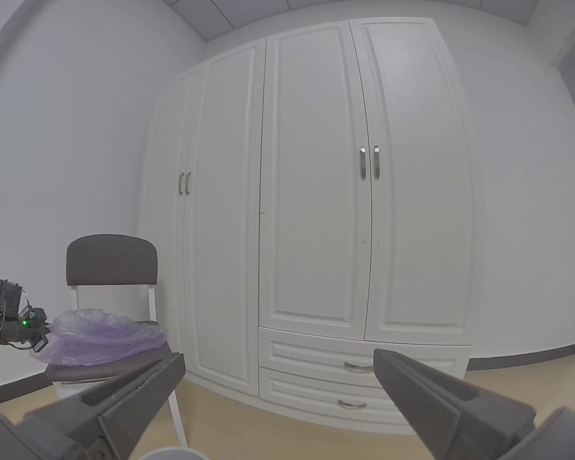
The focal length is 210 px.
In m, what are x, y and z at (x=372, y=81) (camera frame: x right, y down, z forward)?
(0.320, -0.561, 0.667)

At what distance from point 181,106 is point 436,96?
1.19m

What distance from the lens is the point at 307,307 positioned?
698 mm

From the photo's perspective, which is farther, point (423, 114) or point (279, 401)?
point (279, 401)

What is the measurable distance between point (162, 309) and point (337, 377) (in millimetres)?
922

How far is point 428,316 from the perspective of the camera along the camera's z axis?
0.57m

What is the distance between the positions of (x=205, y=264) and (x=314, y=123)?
28.37 inches

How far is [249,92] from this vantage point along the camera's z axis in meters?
0.83

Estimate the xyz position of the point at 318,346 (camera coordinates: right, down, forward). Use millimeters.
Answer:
(115, 415, 669)

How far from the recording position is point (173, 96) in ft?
3.29

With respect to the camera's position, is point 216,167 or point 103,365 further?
point 216,167

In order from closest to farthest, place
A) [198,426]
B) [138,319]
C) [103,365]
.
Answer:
1. [103,365]
2. [198,426]
3. [138,319]

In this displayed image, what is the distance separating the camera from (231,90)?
86.2 centimetres

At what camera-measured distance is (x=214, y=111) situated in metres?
0.88

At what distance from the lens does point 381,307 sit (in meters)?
0.62

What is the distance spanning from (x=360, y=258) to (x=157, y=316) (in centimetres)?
106.7

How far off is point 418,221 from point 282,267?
19.08 inches

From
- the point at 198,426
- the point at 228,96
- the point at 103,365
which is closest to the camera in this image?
the point at 103,365

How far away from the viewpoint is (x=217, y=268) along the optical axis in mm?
823

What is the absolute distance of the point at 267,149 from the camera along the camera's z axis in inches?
30.80

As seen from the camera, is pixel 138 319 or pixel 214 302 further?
pixel 138 319

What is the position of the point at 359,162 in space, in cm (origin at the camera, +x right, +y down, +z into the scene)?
(24.4, -23.0, 67.2)

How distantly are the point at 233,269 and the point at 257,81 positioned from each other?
32.76 inches
